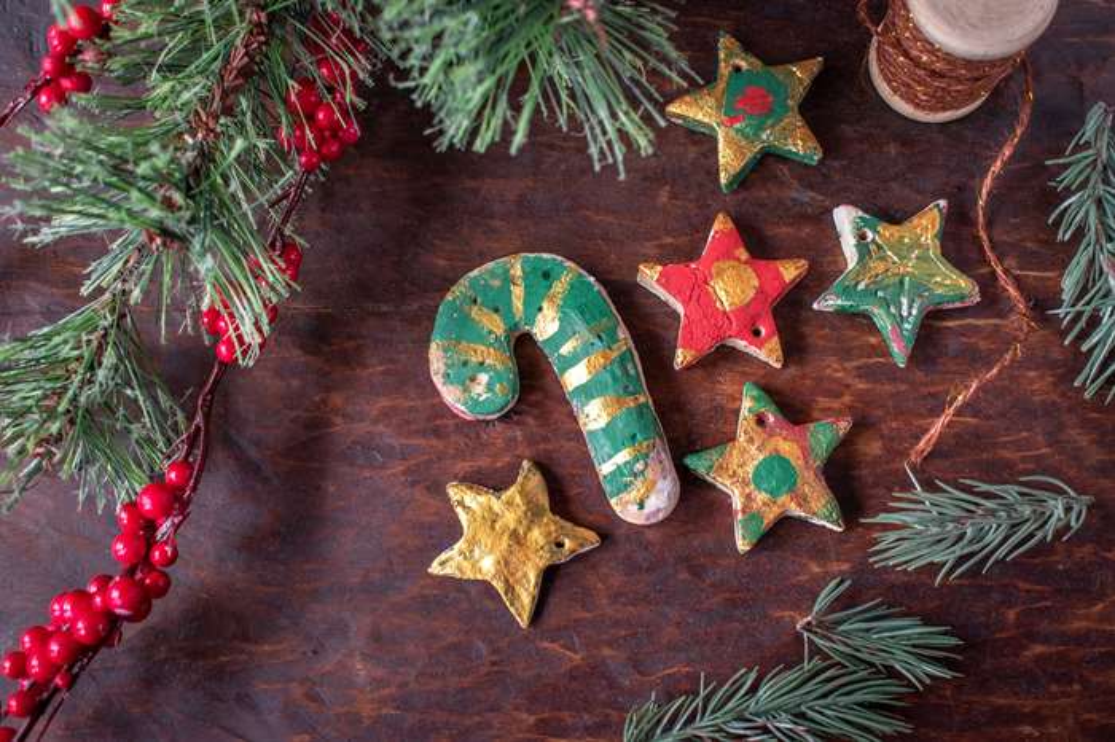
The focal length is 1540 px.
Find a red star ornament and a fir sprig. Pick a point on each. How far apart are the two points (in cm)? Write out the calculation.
Red star ornament: pixel (725, 296), depth: about 48.6 cm
Fir sprig: pixel (975, 524), depth: about 47.8 cm
Gap across the image: about 10.5 cm
Depth gap = 48.6 - 47.8 = 0.8 cm
Distance = sqrt(gap across the image^2 + depth gap^2) = sqrt(10.5^2 + 0.8^2) = 10.5 cm
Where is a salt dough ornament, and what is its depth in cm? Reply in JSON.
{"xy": [571, 355], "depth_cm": 47.9}
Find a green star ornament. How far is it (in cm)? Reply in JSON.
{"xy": [773, 468], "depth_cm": 48.1}
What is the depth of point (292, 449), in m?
0.488
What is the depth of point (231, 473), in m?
0.487
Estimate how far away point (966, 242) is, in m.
0.502
